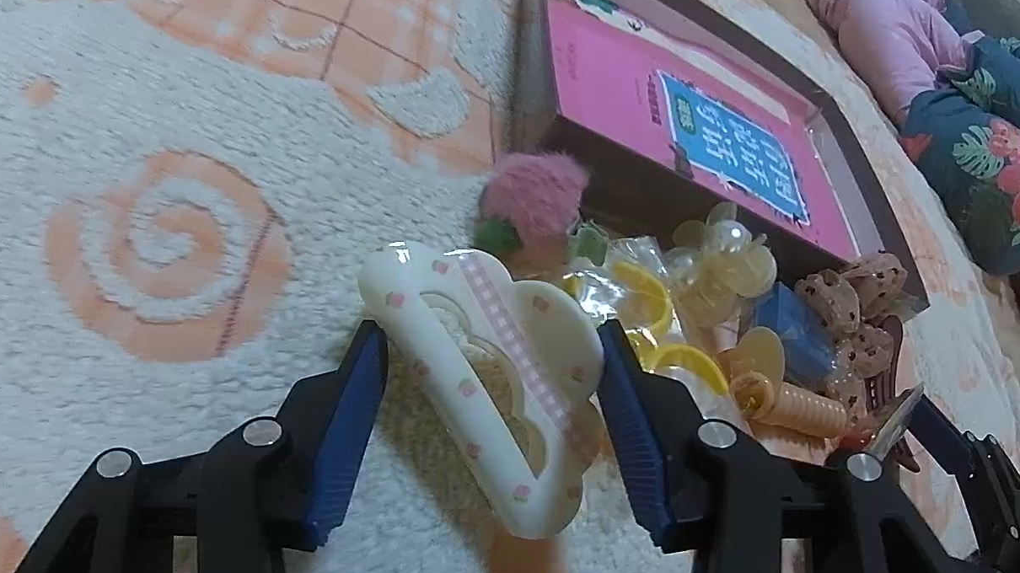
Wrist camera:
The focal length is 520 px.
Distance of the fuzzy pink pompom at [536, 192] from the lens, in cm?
The distance between the lens and the fuzzy pink pompom at [536, 192] is 16 cm.

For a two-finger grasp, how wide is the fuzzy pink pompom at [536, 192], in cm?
The fuzzy pink pompom at [536, 192] measures 3 cm across.

